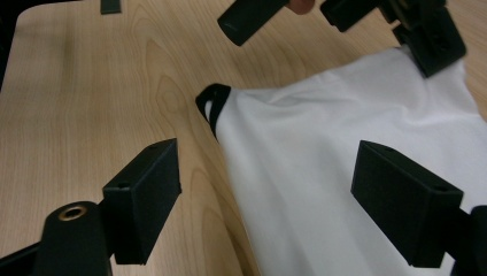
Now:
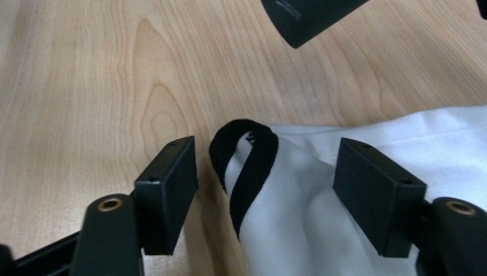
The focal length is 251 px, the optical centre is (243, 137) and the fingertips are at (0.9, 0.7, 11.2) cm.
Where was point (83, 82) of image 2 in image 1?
[115, 78]
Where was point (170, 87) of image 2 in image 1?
[172, 77]
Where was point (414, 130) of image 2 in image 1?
[314, 84]
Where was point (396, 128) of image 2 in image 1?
[305, 84]
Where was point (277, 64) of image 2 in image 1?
[239, 61]
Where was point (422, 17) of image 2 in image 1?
[336, 29]
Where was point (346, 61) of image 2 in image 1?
[284, 57]
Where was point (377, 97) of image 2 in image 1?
[304, 75]
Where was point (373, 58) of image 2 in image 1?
[302, 54]
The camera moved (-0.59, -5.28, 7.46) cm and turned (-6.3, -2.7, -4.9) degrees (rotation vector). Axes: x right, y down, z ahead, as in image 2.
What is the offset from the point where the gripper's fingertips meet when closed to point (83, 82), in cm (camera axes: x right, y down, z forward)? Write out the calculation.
In image 1: (115, 78)
Lens distortion: small
Without the rotation = (115, 78) rotated by (6.3, 2.7, 4.9) degrees = (132, 39)
Parallax in x = 132 − 83 = 49 px
Pixels from centre = 132 − 243 = -111 px
Depth = (focal length × move right − pixels from centre × move ahead) / parallax = (251 × (-0.59) − (-111) × 7.46) / 49 = (-148.09 − (-828.06)) / 49 = 679.97 / 49 = 13.9 cm
Right of the camera = (x − centre x) × depth / focal length = (83 − 243) × 13.9 / 251 = -8.9 cm
Down from the camera = (y − centre y) × depth / focal length = (82 − 137) × 13.9 / 251 = -3.0 cm
Offset = (right, down, depth) − fingertips = (-8.9, -3.0, 13.9) − (0.9, 0.7, 11.2) = (-9.8, -3.7, 2.7) cm
Between the fingers? no
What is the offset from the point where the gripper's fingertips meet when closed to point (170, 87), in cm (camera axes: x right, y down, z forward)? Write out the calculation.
In image 1: (172, 77)
Lens distortion: small
Without the rotation = (172, 77) rotated by (6.3, 2.7, 4.9) degrees = (189, 42)
Parallax in y = 42 − 87 = -45 px
Pixels from centre = 42 − 137 = -95 px
Depth = (focal length × move down − pixels from centre × move ahead) / parallax = (251 × (-5.28) − (-95) × 7.46) / (-45) = (-1325.28 − (-708.7)) / (-45) = -616.58 / (-45) = 13.7 cm
Right of the camera = (x − centre x) × depth / focal length = (170 − 243) × 13.7 / 251 = -4.0 cm
Down from the camera = (y − centre y) × depth / focal length = (87 − 137) × 13.7 / 251 = -2.7 cm
Offset = (right, down, depth) − fingertips = (-4.0, -2.7, 13.7) − (0.9, 0.7, 11.2) = (-4.9, -3.4, 2.5) cm
Between the fingers? no
